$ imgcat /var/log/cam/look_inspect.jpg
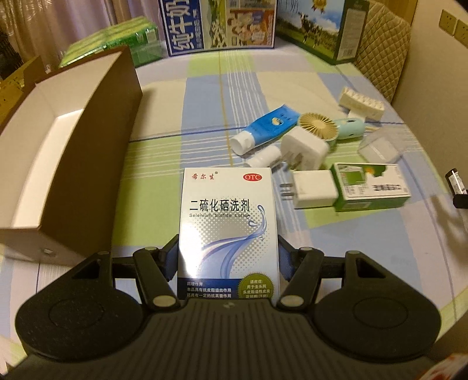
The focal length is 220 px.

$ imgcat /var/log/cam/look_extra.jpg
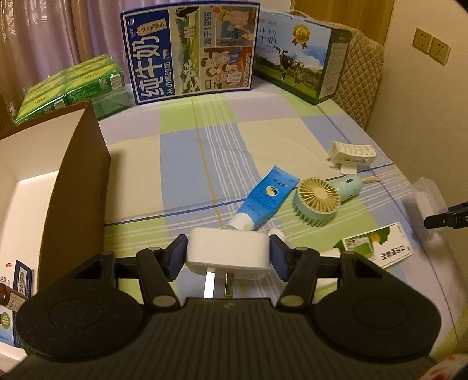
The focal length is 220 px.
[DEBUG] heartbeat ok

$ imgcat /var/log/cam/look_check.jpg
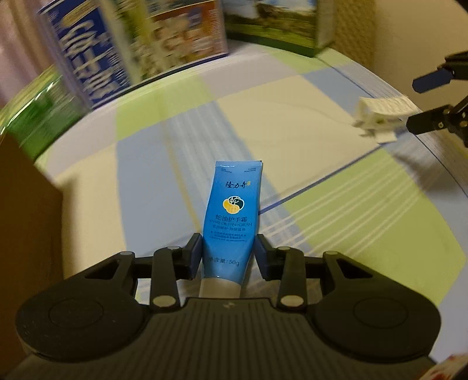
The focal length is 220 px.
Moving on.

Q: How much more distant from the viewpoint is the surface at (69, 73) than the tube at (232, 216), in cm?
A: roughly 8.3 centimeters
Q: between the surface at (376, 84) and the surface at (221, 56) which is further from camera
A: the surface at (221, 56)
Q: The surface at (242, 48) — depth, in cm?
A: roughly 38.3 centimeters
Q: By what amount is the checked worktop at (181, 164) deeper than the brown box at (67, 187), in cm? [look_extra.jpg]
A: roughly 16.6 centimeters
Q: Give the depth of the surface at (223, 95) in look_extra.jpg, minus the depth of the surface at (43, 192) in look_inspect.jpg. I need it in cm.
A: 21.2 centimeters
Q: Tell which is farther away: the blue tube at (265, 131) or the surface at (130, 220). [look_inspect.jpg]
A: the blue tube at (265, 131)
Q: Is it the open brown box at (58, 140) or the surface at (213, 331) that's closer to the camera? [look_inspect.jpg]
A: the surface at (213, 331)
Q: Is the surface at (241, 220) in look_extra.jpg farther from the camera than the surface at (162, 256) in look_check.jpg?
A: yep
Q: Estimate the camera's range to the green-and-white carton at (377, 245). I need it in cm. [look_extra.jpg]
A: roughly 21.9 centimeters
